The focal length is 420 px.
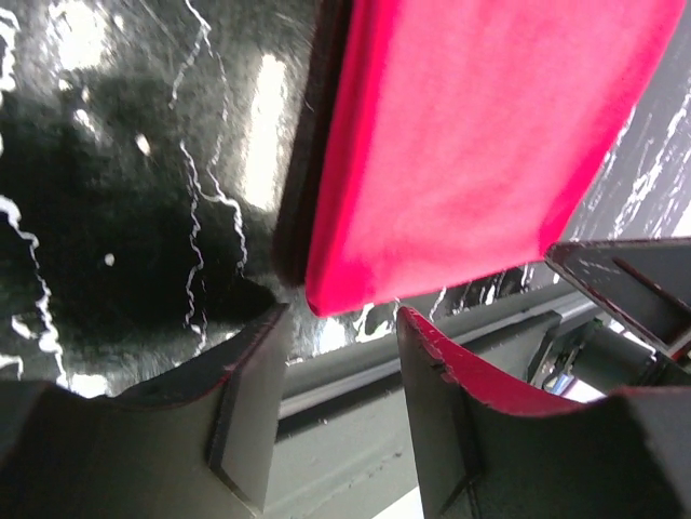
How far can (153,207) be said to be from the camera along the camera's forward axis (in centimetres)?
10.6

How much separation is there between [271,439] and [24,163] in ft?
0.30

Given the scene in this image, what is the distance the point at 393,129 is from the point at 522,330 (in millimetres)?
264

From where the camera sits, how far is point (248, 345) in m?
0.10

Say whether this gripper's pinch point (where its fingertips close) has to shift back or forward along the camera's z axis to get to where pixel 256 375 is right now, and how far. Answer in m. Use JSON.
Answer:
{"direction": "back", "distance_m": 0.050}

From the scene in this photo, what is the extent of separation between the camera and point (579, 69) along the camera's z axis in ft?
0.64

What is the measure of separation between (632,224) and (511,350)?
0.20 meters

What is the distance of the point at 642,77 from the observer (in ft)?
0.77

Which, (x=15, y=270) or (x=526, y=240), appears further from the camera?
(x=526, y=240)

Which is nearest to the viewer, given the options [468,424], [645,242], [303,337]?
[468,424]

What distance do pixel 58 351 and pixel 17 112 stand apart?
0.191ft

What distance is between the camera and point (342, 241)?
0.14 meters

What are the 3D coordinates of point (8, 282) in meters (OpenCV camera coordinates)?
(-0.075, 0.004, 0.092)

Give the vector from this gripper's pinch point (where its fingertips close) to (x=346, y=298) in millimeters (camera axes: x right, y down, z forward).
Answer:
(1, -6, 7)

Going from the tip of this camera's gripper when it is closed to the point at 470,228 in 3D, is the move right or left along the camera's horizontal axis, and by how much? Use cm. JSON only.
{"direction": "right", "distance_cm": 5.9}

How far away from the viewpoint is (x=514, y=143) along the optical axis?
189 mm

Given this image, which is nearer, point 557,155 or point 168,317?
point 168,317

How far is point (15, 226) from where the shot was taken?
0.09m

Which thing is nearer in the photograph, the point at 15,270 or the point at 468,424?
the point at 468,424

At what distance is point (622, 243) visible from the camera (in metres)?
0.24

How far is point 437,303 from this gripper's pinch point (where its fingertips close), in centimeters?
9.1

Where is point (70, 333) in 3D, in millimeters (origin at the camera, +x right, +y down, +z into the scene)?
(-70, 18, 106)

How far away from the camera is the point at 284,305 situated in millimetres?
145

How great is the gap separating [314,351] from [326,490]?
4.12 inches

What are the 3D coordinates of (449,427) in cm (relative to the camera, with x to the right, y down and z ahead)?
(1.9, 3.0, 7.8)

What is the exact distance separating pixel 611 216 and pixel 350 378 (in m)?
0.29

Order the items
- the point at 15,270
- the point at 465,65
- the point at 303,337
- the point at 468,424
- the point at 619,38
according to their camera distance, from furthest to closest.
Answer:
the point at 619,38 > the point at 303,337 > the point at 465,65 > the point at 15,270 > the point at 468,424
